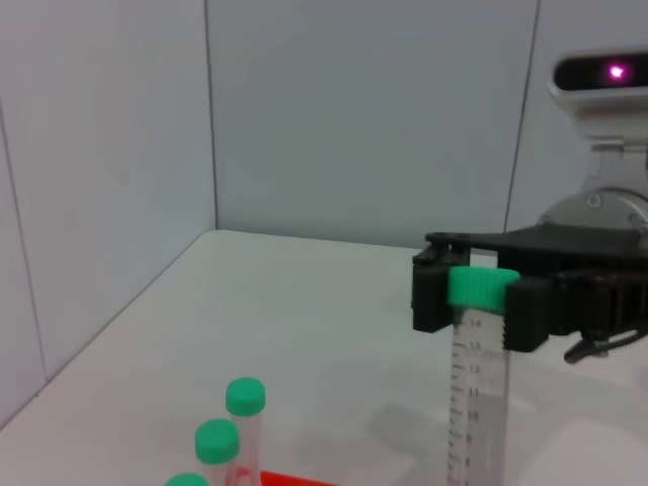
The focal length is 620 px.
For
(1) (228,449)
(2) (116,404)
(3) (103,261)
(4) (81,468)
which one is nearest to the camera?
(1) (228,449)

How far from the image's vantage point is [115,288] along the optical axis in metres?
0.606

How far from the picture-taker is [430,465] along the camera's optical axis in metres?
0.447

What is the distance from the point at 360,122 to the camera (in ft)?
2.493

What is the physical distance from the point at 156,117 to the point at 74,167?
149 mm

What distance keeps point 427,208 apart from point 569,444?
37.6 centimetres

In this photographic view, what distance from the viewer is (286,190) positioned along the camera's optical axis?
0.812 m

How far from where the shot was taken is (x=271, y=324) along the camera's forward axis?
2.017 feet

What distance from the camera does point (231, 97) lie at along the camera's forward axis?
0.776 meters

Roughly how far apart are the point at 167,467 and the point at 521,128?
1.776 feet

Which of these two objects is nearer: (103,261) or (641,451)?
(641,451)

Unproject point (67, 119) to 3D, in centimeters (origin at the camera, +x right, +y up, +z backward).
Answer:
(-19.9, 10.0, -49.5)

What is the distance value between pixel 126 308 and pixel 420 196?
1.255 ft

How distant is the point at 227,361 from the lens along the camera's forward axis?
0.552 meters

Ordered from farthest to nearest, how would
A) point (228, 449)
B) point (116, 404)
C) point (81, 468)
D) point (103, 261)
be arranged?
point (103, 261) → point (116, 404) → point (81, 468) → point (228, 449)

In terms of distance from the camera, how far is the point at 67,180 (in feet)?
1.657

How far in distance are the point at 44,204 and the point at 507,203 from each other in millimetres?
532

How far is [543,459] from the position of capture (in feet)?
1.508

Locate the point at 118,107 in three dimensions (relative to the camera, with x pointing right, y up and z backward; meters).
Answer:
(-0.182, 0.126, -0.569)

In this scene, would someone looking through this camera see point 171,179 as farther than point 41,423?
Yes

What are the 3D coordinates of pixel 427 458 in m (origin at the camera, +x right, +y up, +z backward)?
(0.081, -0.155, -0.454)

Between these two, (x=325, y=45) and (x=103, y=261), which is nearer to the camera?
(x=103, y=261)

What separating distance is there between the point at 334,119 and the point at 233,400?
0.507 m
